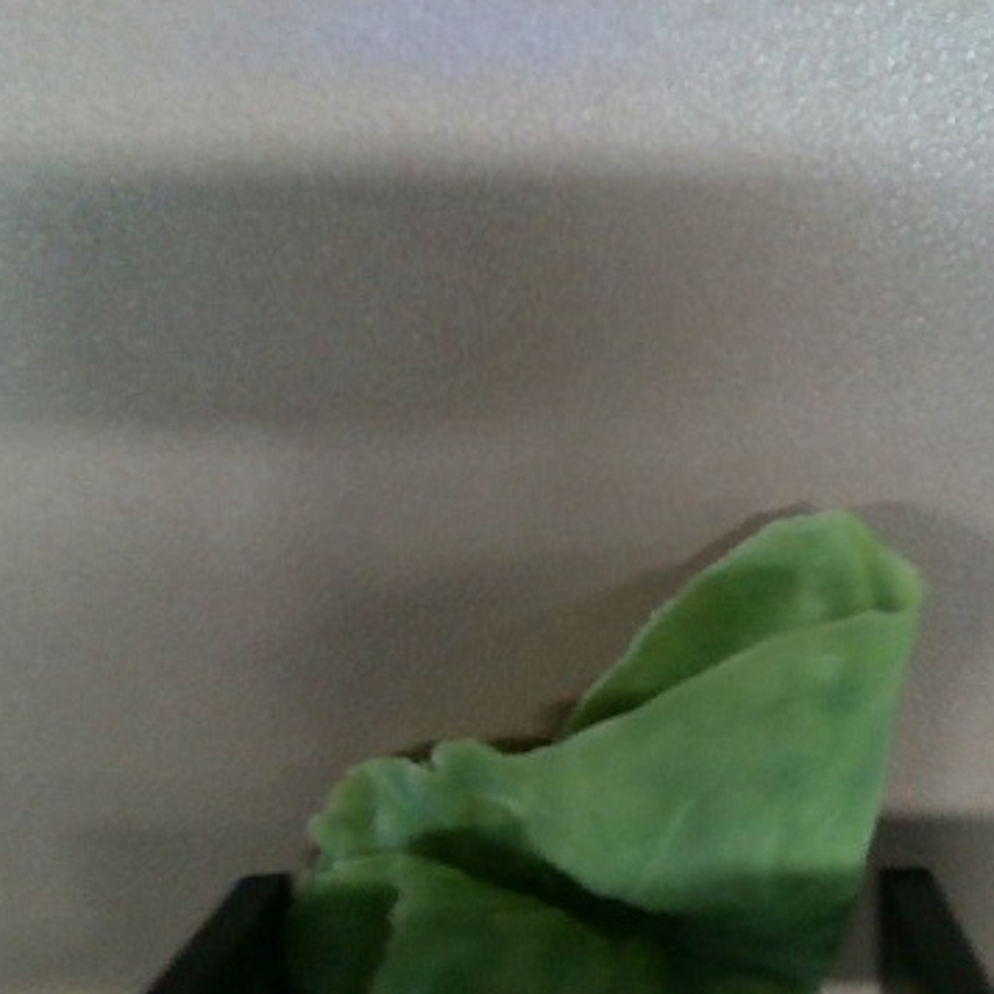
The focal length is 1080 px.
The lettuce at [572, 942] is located 3.7 centimeters from the end effector's fingertips.
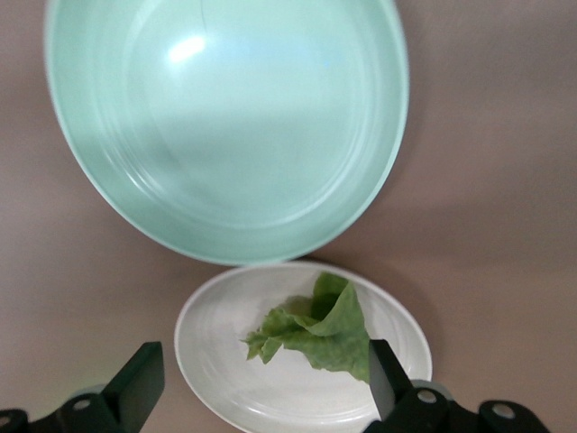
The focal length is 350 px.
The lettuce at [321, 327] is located 8.5 centimeters from the end effector's fingertips.
